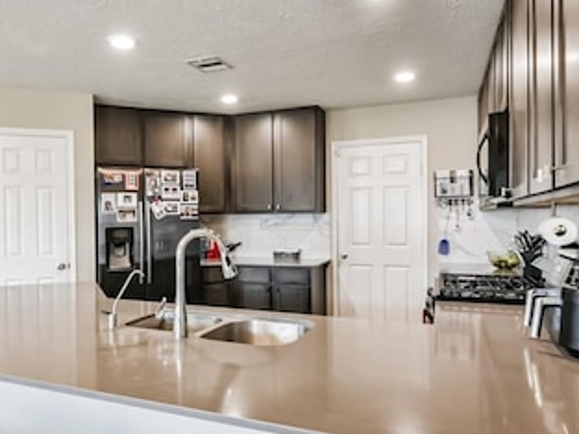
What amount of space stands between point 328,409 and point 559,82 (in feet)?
3.15

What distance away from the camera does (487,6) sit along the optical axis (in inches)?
100

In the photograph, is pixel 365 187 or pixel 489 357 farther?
pixel 365 187

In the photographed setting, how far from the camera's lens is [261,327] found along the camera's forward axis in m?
2.03

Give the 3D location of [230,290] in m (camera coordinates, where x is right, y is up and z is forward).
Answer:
(-0.59, -0.71, 4.90)

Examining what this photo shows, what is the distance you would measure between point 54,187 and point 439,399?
3.59m

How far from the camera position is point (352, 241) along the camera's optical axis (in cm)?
501

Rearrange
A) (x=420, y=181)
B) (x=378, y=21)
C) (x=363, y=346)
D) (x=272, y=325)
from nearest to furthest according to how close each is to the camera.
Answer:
(x=363, y=346), (x=272, y=325), (x=378, y=21), (x=420, y=181)

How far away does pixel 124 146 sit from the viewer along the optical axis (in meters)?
4.44

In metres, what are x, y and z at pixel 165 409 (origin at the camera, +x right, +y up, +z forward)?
(-0.28, -0.43, 1.14)

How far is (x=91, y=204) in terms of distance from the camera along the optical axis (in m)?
4.11

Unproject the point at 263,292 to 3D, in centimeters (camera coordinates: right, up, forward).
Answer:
(-27, -71, 480)

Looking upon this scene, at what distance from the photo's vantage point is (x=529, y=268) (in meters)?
2.95

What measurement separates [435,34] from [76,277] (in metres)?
3.15

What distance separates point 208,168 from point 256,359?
3.61 meters

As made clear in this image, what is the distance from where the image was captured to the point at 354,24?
2752 millimetres

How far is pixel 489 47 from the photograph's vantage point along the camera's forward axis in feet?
10.4

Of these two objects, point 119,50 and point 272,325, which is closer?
point 272,325

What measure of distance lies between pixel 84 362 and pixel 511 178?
70.6 inches

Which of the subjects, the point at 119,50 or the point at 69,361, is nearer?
the point at 69,361

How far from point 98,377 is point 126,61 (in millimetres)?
2464

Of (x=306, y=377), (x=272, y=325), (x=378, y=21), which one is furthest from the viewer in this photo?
(x=378, y=21)

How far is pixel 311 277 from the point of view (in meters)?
4.71
